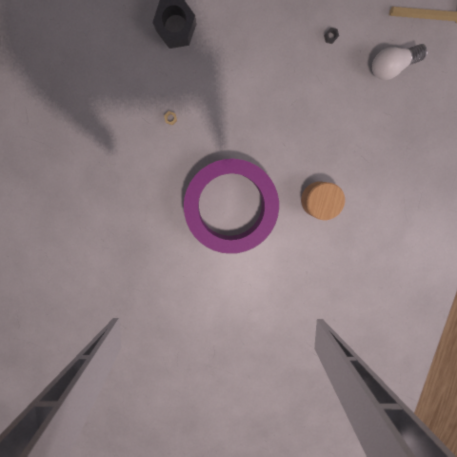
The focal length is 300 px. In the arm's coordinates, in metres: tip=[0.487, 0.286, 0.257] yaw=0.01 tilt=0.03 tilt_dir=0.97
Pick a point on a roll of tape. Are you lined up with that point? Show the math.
Roll of tape: at (247, 236)
Spot straight below the gripper: (214, 229)
Error right in the image ≈ 0.038 m
Error up in the image ≈ -0.002 m
Image right, in the arm's axes = (cos(yaw), sin(yaw)) = (cos(0.01), sin(0.01)) = (1.000, 0.010)
Image up, in the arm's axes = (-sin(yaw), cos(yaw)) = (-0.010, 1.000)
Move = error right × image right + error up × image up = 0.038 × (1.000, 0.010) + (-0.002) × (-0.010, 1.000) = (0.038, -0.002) m
Goal = tip + move = (0.487, 0.286) + (0.038, -0.002) = (0.525, 0.284) m
Distance to move = √(0.038² + (-0.002)²) = 0.038 m
Lined up (within 0.02 m)? 0.038 ≥ 0.02, so no
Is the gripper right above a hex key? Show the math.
Hex key: at (433, 13)
Spot straight below the gripper: (214, 229)
Error right in the image ≈ 0.232 m
Error up in the image ≈ 0.235 m
Image right, in the arm's axes = (cos(yaw), sin(yaw)) = (cos(0.01), sin(0.01)) = (1.000, 0.010)
Image up, in the arm's axes = (-sin(yaw), cos(yaw)) = (-0.010, 1.000)
Move = error right × image right + error up × image up = 0.232 × (1.000, 0.010) + 0.235 × (-0.010, 1.000) = (0.230, 0.237) m
Goal = tip + move = (0.487, 0.286) + (0.230, 0.237) = (0.717, 0.523) m
Distance to move = √(0.230² + 0.237²) = 0.330 m
Lined up (within 0.02 m)? 0.330 ≥ 0.02, so no
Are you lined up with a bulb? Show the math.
Bulb: at (396, 60)
Spot straight below the gripper: (214, 229)
Error right in the image ≈ 0.186 m
Error up in the image ≈ 0.182 m
Image right, in the arm's axes = (cos(yaw), sin(yaw)) = (cos(0.01), sin(0.01)) = (1.000, 0.010)
Image up, in the arm's axes = (-sin(yaw), cos(yaw)) = (-0.010, 1.000)
Move = error right × image right + error up × image up = 0.186 × (1.000, 0.010) + 0.182 × (-0.010, 1.000) = (0.184, 0.184) m
Goal = tip + move = (0.487, 0.286) + (0.184, 0.184) = (0.671, 0.470) m
Distance to move = √(0.184² + 0.184²) = 0.260 m
Lined up (within 0.02 m)? 0.260 ≥ 0.02, so no
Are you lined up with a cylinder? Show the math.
Cylinder: at (323, 200)
Spot straight below the gripper: (214, 229)
Error right in the image ≈ 0.122 m
Error up in the image ≈ 0.039 m
Image right, in the arm's axes = (cos(yaw), sin(yaw)) = (cos(0.01), sin(0.01)) = (1.000, 0.010)
Image up, in the arm's axes = (-sin(yaw), cos(yaw)) = (-0.010, 1.000)
Move = error right × image right + error up × image up = 0.122 × (1.000, 0.010) + 0.039 × (-0.010, 1.000) = (0.122, 0.040) m
Goal = tip + move = (0.487, 0.286) + (0.122, 0.040) = (0.609, 0.326) m
Distance to move = √(0.122² + 0.040²) = 0.128 m
Lined up (within 0.02 m)? 0.128 ≥ 0.02, so no
